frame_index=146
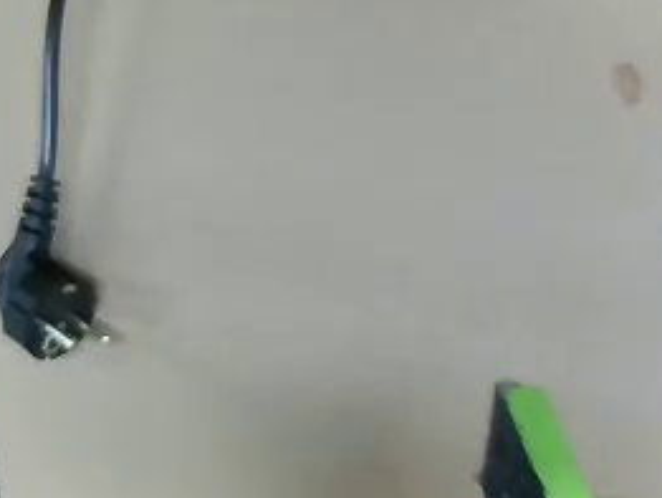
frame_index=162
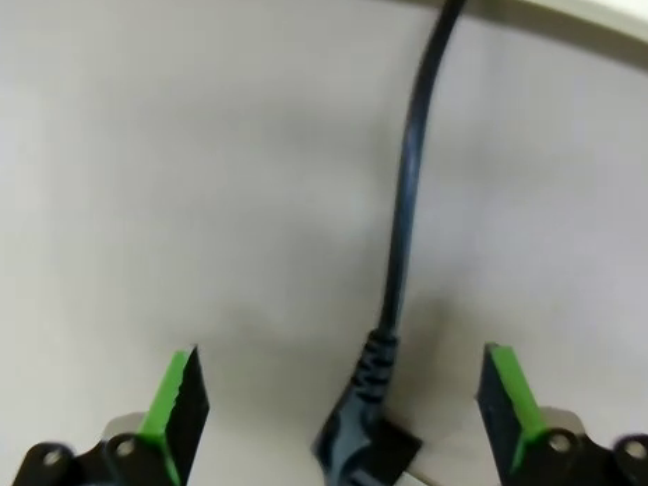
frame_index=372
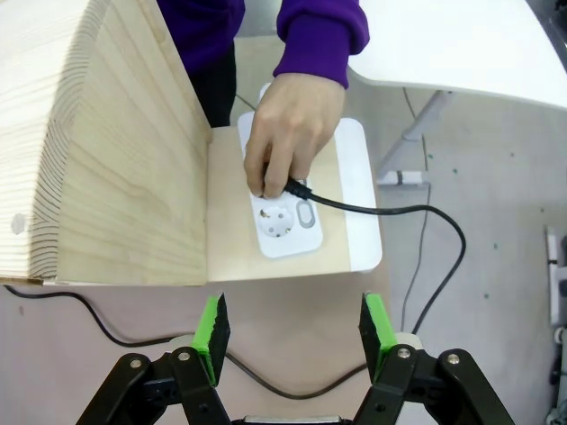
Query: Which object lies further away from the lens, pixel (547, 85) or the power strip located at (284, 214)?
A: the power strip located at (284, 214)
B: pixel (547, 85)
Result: B: pixel (547, 85)
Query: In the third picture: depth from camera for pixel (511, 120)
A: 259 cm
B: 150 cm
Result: B: 150 cm
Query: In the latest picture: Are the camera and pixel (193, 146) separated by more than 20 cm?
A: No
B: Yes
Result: B: Yes
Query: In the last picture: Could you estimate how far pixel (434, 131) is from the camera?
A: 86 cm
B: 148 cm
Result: B: 148 cm
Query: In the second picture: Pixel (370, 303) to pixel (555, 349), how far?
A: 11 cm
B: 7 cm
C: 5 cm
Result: B: 7 cm
